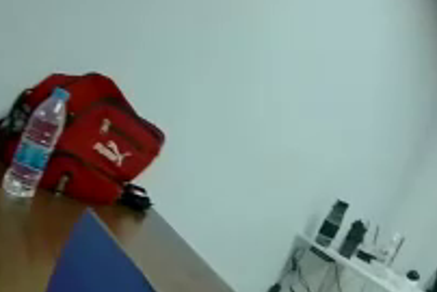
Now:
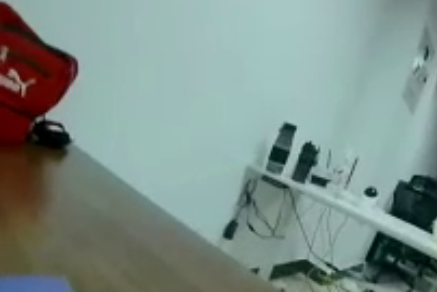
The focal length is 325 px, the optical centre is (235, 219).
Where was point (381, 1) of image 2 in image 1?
out of view
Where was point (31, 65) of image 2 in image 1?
[128, 139]
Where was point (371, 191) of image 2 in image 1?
[412, 275]
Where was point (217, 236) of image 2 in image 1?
out of view
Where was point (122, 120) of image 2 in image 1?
[193, 185]
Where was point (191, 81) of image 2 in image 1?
[258, 156]
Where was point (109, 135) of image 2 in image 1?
[179, 197]
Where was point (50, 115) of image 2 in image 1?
[136, 181]
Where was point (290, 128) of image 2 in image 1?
[343, 206]
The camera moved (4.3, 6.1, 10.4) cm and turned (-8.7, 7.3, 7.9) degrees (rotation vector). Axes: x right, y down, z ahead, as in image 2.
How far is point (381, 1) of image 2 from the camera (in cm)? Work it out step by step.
In image 1: out of view, so can't triangulate
Depth ≈ 183.9 cm
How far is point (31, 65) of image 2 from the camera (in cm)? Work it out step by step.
In image 1: (128, 139)
Lens distortion: too large to triangulate
Depth ≈ 59.9 cm
